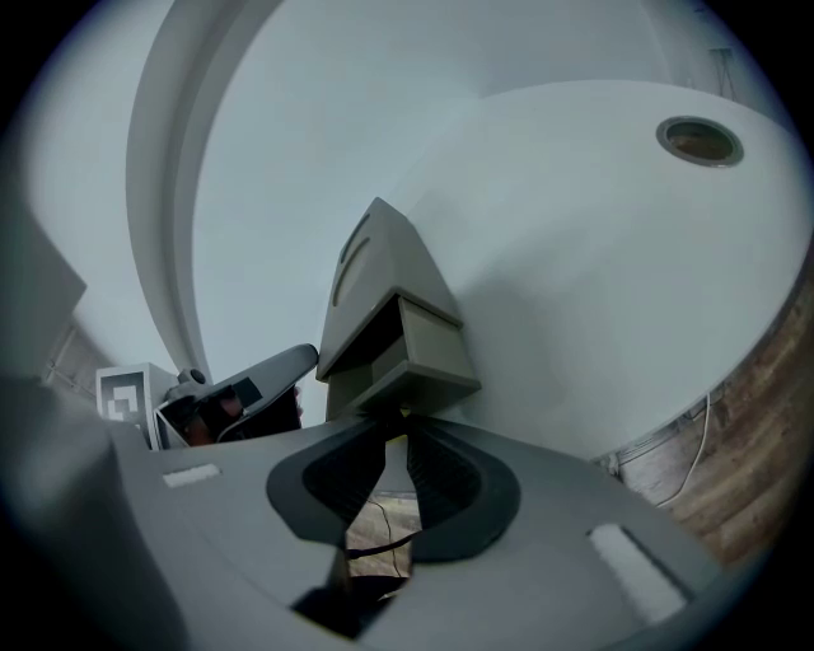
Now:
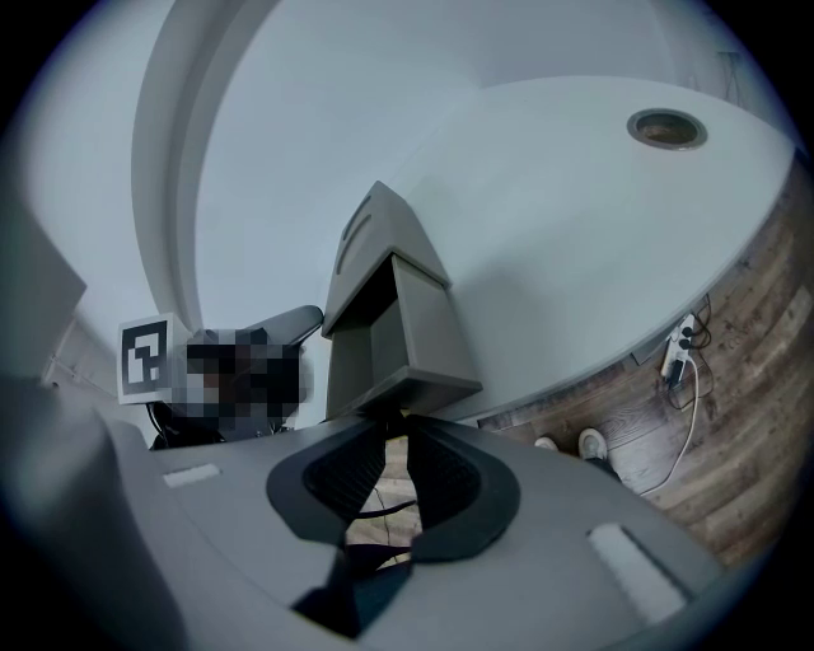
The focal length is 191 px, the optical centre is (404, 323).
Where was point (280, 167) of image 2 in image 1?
[277, 182]
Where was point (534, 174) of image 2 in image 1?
[559, 192]
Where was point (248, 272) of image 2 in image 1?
[247, 289]
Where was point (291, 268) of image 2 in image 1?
[290, 286]
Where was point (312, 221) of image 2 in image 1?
[310, 238]
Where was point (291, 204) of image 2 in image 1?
[289, 220]
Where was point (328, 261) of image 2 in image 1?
[328, 278]
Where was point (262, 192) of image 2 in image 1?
[259, 208]
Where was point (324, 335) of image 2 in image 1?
[320, 378]
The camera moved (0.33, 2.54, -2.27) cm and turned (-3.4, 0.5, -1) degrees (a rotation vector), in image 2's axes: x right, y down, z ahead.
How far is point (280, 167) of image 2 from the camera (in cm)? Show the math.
Same point in image 1: (277, 182)
Lens distortion: too large to triangulate
Depth by eye ≈ 39.8 cm
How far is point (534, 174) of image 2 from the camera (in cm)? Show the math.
Same point in image 1: (559, 192)
Lens distortion: too large to triangulate
Depth by eye ≈ 11.7 cm
